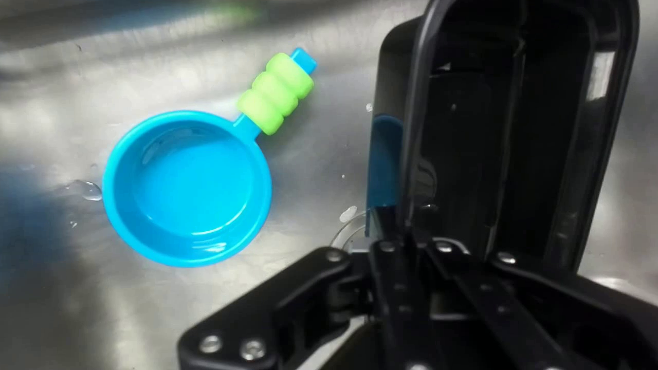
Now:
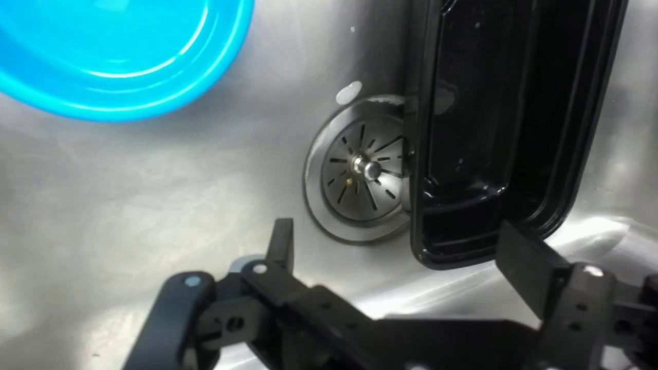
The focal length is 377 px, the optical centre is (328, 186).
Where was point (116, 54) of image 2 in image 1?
[205, 221]
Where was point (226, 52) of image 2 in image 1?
[260, 217]
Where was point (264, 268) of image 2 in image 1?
on the gripper
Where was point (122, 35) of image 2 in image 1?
[207, 211]
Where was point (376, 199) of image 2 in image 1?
hidden
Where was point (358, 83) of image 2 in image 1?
[353, 207]
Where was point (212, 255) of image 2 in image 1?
hidden
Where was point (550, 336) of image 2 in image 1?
on the gripper
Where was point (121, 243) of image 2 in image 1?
hidden
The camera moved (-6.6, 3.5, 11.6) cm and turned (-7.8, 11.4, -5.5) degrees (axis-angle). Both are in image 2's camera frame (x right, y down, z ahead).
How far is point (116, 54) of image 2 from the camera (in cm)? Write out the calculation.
In image 1: (205, 221)
Lens distortion: small
Corrected for the turn = (205, 221) rotated by (7.8, -11.4, 5.5) degrees = (115, 153)
Disparity in y = 153 - 54 = 99 px
Pixels from centre = 153 - 186 = -33 px
Depth = (focal length * move down - pixels from centre * move ahead) / disparity = (377 * 3.5 - (-33) * 11.6) / 99 = (1319.5 - (-382.8)) / 99 = 1702.3 / 99 = 17.2 cm
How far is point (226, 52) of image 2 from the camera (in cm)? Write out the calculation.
In image 1: (260, 217)
Lens distortion: small
Corrected for the turn = (260, 217) rotated by (7.8, -11.4, 5.5) degrees = (178, 155)
Disparity in y = 155 - 52 = 103 px
Pixels from centre = 155 - 186 = -31 px
Depth = (focal length * move down - pixels from centre * move ahead) / disparity = (377 * 3.5 - (-31) * 11.6) / 103 = (1319.5 - (-359.6)) / 103 = 1679.1 / 103 = 16.3 cm
